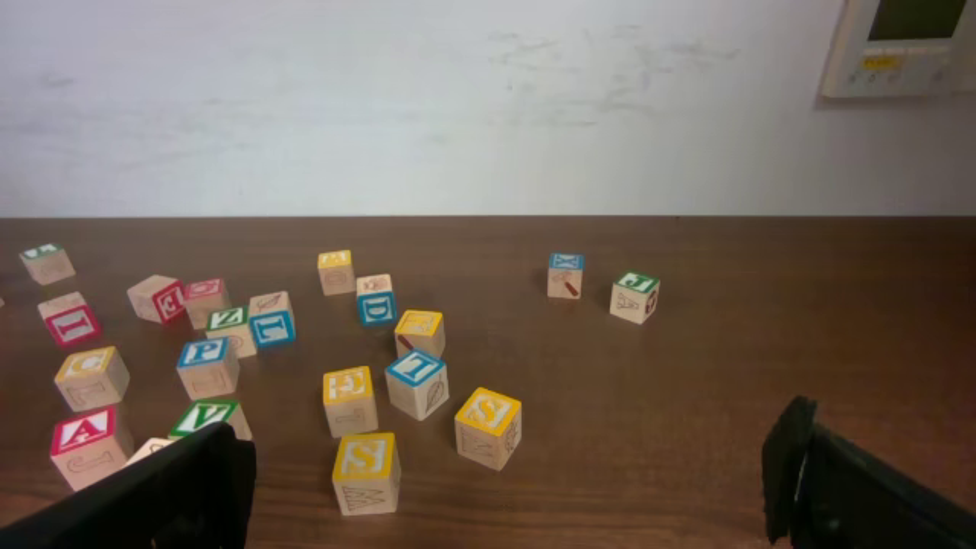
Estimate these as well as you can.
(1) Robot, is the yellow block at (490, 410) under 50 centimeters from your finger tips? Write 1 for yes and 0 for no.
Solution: 1
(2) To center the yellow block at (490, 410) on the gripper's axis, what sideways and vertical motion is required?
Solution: right by 0.3 centimeters; down by 12.6 centimeters
